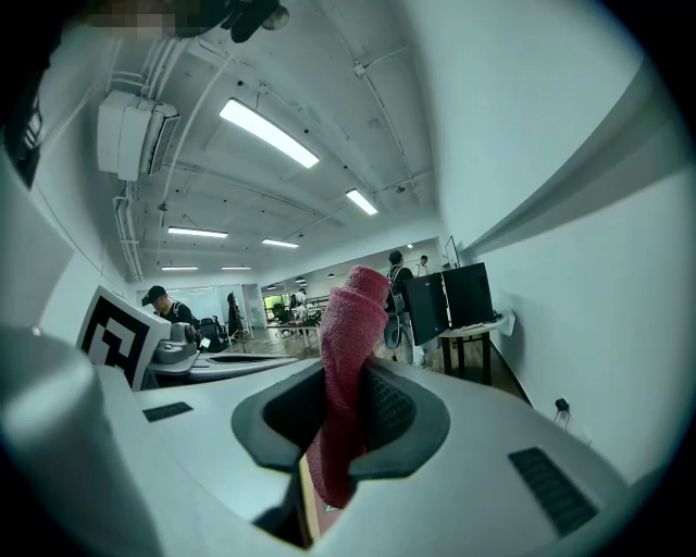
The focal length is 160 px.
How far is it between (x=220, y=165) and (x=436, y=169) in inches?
144.66

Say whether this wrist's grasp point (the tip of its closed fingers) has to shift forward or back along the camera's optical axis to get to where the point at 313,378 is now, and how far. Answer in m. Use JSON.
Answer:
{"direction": "back", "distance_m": 0.029}

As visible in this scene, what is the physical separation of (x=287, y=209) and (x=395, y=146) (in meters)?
2.920

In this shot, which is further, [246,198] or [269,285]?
[269,285]

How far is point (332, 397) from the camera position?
80 mm

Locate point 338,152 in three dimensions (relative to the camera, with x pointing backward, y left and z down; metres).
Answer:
(-2.292, 0.123, -1.916)

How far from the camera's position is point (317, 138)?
78.70 inches

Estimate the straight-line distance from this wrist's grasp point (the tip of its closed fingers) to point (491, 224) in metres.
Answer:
1.604

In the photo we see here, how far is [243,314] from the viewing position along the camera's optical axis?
4.900m

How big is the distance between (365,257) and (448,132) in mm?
4094

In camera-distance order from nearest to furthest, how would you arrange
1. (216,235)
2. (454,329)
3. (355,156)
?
(454,329), (355,156), (216,235)

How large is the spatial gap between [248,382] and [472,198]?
6.562 feet

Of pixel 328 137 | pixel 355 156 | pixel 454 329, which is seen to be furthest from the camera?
pixel 355 156

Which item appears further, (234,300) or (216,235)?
(234,300)

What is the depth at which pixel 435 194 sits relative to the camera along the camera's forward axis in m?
3.551

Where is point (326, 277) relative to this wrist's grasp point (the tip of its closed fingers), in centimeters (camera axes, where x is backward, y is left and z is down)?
(-510.5, 62.3, 13.2)

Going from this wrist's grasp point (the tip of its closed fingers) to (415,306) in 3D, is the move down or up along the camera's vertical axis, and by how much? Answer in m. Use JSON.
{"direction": "down", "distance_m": 0.185}

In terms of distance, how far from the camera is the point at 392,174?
9.779ft

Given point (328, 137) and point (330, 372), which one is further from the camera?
point (328, 137)

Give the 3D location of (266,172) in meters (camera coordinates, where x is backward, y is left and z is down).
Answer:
(-2.451, 1.391, -1.749)

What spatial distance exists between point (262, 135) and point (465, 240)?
9.183ft

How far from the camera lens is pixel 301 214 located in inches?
172.43

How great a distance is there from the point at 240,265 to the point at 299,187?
3.910 meters

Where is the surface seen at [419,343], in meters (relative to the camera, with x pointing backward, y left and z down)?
(-1.026, -0.503, 0.492)

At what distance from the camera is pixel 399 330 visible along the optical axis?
1.616m

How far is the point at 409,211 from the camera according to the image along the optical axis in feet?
14.508

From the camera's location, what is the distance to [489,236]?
1.452 metres
